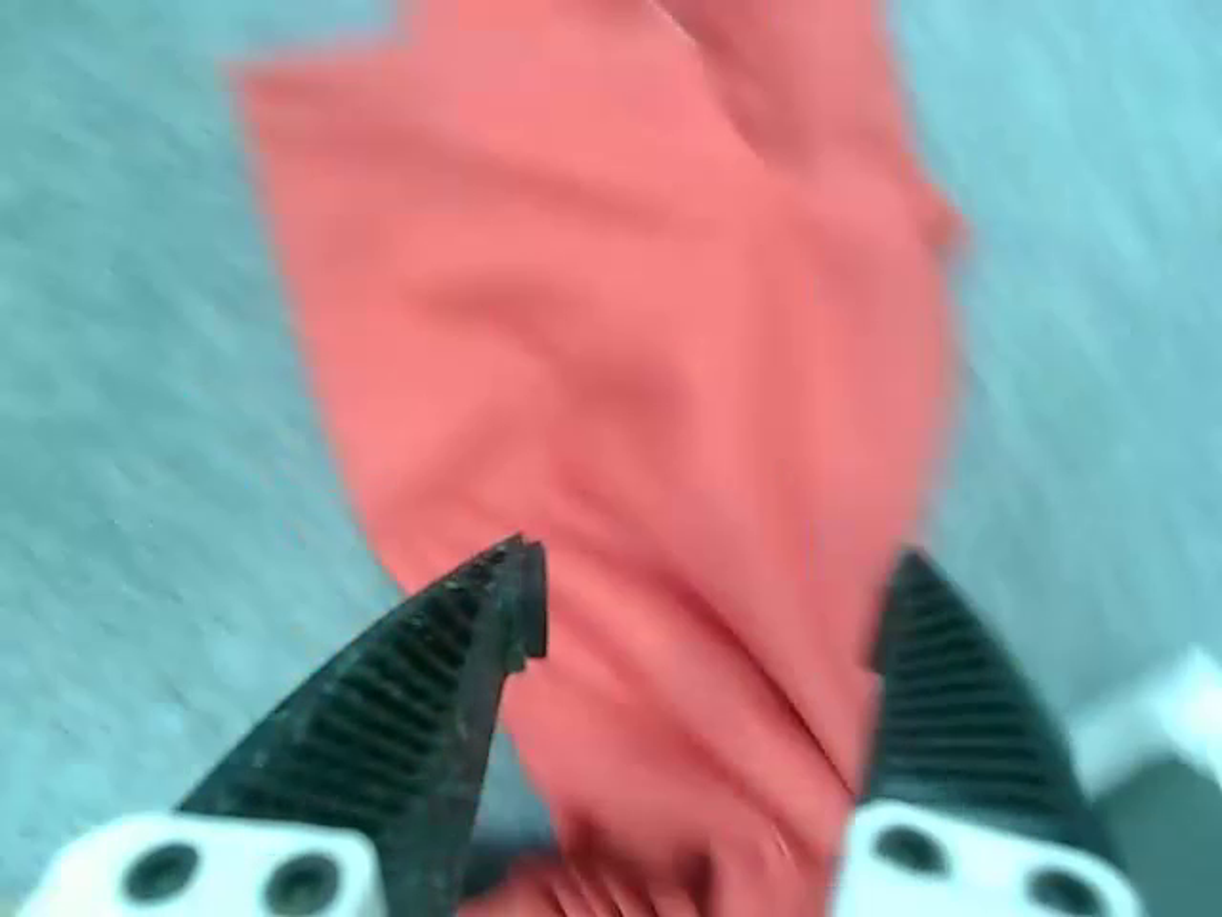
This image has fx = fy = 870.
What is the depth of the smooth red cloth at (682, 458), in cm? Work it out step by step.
Physical span ≈ 16.3 cm
Endpoints: (338, 458), (932, 458)
Apparent span = 932 - 338 = 594 px
Distance from the camera = focal length * physical span / apparent span = 870 * 16.3 / 594 = 23.9 cm
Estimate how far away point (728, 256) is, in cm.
22.4
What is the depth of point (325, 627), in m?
0.242
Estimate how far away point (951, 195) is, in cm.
22.6
